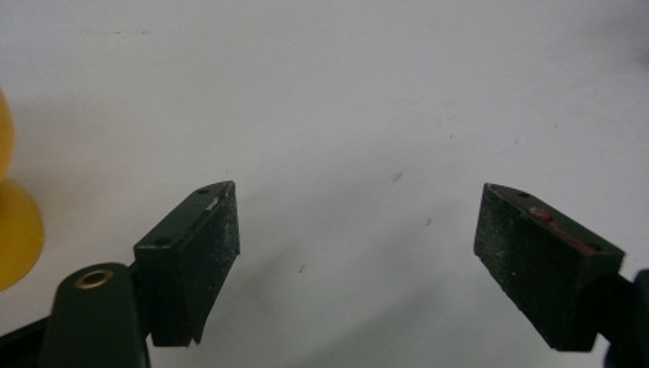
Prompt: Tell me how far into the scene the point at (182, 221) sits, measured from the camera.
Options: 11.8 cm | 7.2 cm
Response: 7.2 cm

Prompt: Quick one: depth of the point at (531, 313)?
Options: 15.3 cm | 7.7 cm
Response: 7.7 cm

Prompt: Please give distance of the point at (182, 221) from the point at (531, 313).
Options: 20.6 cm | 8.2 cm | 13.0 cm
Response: 8.2 cm

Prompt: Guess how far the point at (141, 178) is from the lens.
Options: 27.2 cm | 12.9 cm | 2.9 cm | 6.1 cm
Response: 12.9 cm

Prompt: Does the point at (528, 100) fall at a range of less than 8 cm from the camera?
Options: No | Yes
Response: No

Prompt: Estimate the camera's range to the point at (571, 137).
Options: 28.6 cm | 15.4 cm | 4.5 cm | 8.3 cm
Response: 15.4 cm

